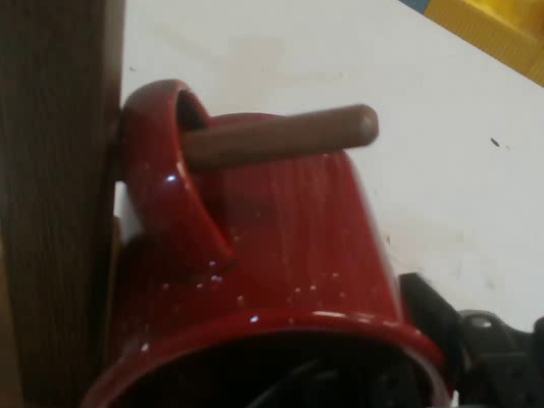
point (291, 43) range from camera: 44.2cm
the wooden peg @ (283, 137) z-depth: 13.7cm
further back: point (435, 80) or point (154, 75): point (435, 80)
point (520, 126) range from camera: 44.5cm
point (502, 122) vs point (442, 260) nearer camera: point (442, 260)
